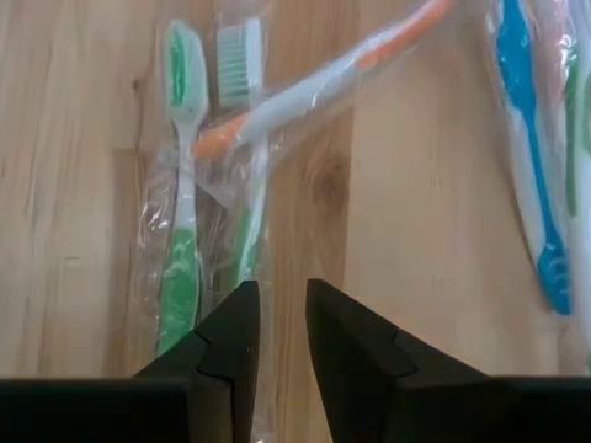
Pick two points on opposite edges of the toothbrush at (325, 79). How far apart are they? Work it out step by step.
Real size ≈ 1.1 cm
Endpoints: (319, 68), (335, 95)
Apparent size = √((335 − 319)² + (95 − 68)²) = 31 px
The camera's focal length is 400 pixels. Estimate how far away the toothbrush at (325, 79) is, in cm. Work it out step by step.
Distance = focal length × real size ÷ apparent size = 400 × 1.1 ÷ 31 = 14.2 cm
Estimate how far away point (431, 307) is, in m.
0.143
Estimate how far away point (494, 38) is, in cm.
16.3
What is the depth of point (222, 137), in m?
0.138
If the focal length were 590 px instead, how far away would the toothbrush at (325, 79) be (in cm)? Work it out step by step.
Distance = focal length × real size ÷ apparent size = 590 × 1.1 ÷ 31 = 20.9 cm
